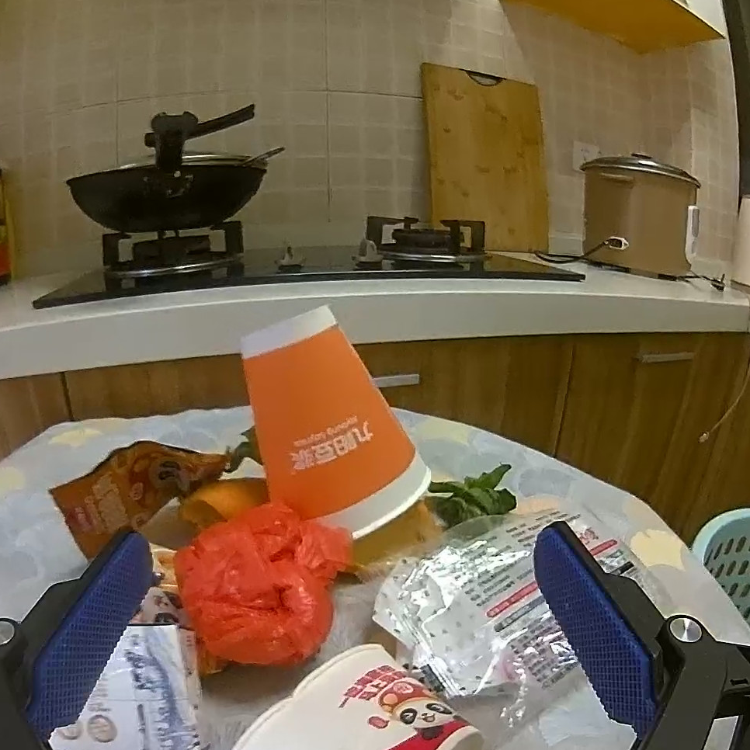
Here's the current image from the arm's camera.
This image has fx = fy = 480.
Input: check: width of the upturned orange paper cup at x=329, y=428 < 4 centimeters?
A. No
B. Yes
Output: A
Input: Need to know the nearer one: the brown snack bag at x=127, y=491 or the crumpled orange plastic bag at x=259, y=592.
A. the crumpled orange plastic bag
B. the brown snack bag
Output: A
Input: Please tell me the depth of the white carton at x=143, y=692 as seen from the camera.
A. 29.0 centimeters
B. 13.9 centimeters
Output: B
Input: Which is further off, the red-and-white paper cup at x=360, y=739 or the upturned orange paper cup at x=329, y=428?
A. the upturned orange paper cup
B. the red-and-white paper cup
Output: A
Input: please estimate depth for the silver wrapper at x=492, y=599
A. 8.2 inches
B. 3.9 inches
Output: A
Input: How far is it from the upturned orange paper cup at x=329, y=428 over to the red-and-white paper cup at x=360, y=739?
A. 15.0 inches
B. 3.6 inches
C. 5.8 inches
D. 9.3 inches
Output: C
